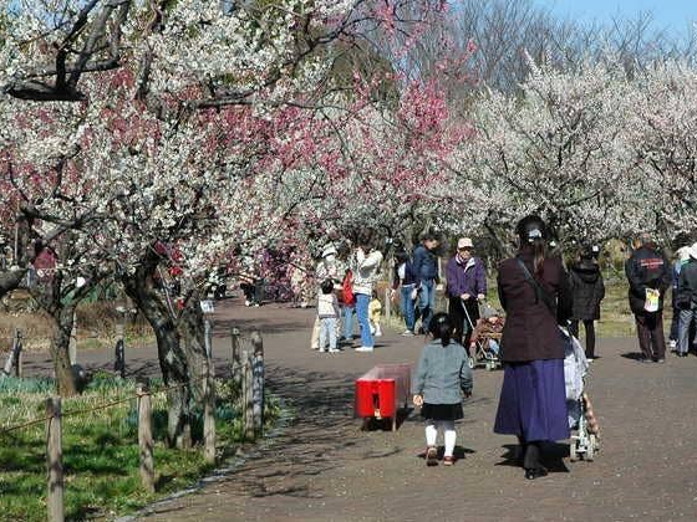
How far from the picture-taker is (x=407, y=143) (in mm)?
33140

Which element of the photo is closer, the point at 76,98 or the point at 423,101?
the point at 76,98

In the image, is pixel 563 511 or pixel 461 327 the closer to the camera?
pixel 563 511

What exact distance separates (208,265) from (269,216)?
214 cm

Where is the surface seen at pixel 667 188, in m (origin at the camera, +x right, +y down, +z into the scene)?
(8.50, -1.94, 34.46)

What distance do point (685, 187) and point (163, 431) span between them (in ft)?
78.3

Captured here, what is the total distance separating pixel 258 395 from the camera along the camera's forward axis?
536 inches

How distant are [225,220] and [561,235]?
19917 millimetres

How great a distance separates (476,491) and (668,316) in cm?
2135

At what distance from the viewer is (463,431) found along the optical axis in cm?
1264

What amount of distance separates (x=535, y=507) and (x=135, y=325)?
22042 mm

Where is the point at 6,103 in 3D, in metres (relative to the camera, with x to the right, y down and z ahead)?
(-2.76, -1.27, 10.51)

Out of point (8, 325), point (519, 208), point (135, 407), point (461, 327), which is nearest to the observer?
point (135, 407)

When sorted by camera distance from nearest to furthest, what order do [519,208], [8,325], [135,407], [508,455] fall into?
[508,455] < [135,407] < [8,325] < [519,208]

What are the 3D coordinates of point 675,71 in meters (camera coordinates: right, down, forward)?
(10.03, -5.82, 39.69)

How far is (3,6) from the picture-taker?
9407 millimetres

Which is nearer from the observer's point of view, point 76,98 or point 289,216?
point 76,98

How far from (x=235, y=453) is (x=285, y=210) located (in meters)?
5.47

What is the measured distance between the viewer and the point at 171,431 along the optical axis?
12.4m

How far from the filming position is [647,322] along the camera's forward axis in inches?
762

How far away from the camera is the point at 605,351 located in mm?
21604

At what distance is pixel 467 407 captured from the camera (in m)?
14.5

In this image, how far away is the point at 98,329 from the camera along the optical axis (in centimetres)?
2876
